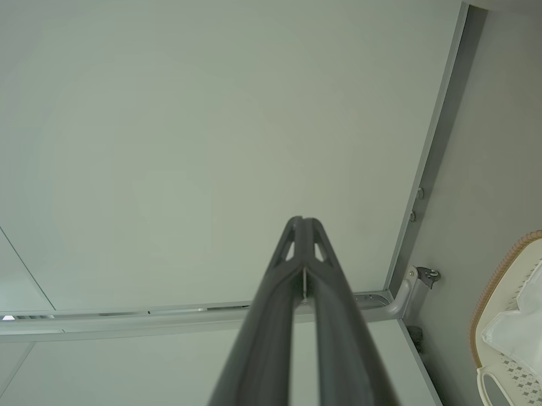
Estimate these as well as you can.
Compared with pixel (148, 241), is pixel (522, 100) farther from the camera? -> no
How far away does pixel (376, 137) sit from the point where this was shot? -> 26.7 in
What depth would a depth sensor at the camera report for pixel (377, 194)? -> 30.2 in
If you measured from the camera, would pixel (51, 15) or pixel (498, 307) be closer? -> pixel (498, 307)
